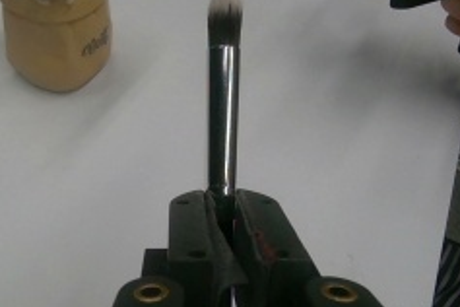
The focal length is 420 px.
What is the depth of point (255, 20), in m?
0.42
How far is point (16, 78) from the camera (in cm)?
33.6
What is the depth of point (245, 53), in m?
0.39
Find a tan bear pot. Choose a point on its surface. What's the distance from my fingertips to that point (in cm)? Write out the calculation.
Where the fingertips would meet: at (215, 234), depth ≈ 11.4 cm
Tan bear pot: at (57, 32), depth ≈ 28.9 cm
Ahead = object depth − fingertip depth = 28.9 − 11.4 = 17.5 cm
Right of the fingertips ≈ -9.4 cm
Down from the fingertips ≈ -12.8 cm
Straight-line distance = √(ahead² + right² + down²) = √(17.5² + (-9.4)² + (-12.8)²) = 23.6 cm
